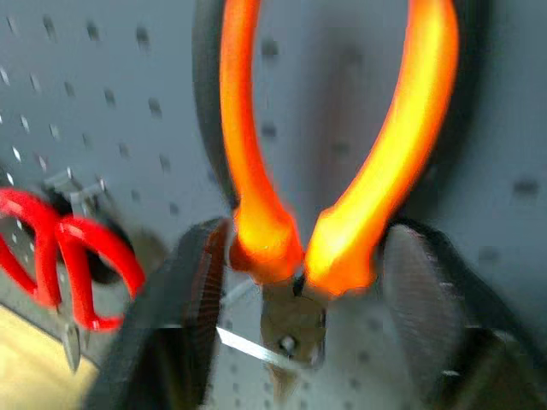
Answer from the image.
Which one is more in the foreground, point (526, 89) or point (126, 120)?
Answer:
point (526, 89)
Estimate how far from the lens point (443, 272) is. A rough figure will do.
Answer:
~68mm
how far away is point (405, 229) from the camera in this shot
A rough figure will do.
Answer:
~80mm
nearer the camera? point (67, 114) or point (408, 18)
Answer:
point (408, 18)
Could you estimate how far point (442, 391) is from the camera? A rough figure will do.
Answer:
~64mm
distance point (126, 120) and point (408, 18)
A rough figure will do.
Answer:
~107mm
